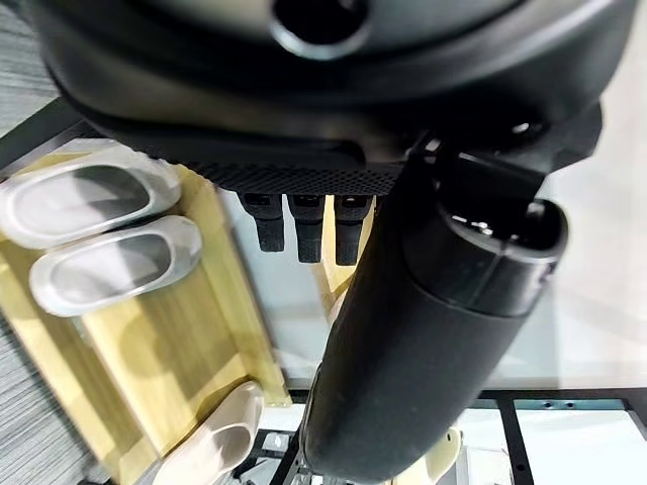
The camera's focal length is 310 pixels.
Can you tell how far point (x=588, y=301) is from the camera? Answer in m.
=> 0.443
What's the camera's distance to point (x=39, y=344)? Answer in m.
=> 0.447
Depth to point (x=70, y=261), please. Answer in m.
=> 0.352
